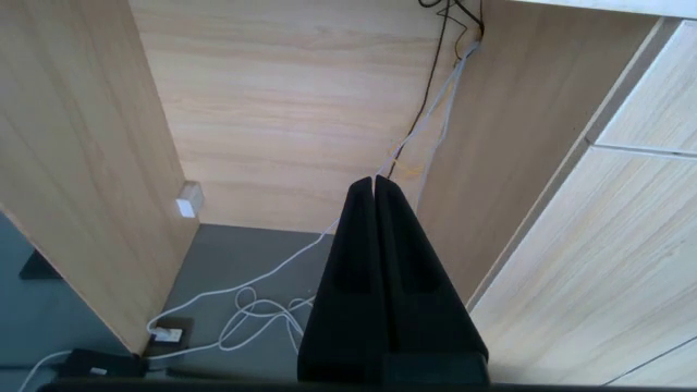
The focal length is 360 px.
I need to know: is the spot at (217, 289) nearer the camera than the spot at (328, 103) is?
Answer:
No
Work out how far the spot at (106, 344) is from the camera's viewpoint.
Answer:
99.2cm
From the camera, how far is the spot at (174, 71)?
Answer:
87.4cm
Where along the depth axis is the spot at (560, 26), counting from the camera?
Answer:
47.2cm
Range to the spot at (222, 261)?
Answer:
118.1cm
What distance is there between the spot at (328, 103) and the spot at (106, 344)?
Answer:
88.1cm
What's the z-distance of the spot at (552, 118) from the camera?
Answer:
47.4cm
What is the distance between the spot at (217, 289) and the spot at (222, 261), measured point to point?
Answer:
9.5cm
